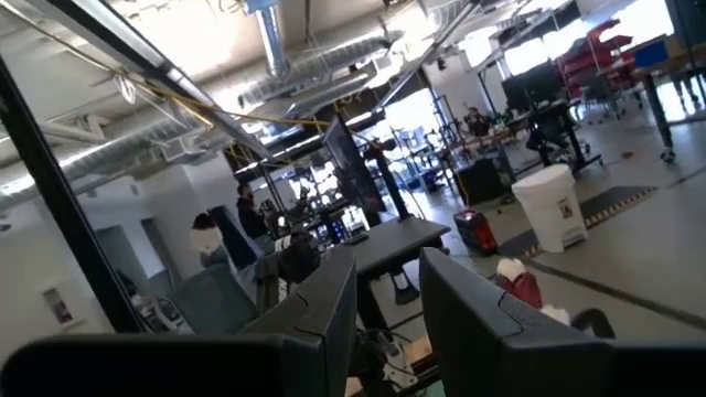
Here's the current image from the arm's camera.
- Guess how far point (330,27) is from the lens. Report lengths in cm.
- 465.6 cm.
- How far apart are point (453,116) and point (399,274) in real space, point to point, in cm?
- 301.5 cm.
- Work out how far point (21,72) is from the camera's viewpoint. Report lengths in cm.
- 289.4 cm.
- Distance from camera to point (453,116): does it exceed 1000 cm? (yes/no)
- No.
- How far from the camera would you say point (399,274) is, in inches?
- 131.4 in.
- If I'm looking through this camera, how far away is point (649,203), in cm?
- 292.3 cm.
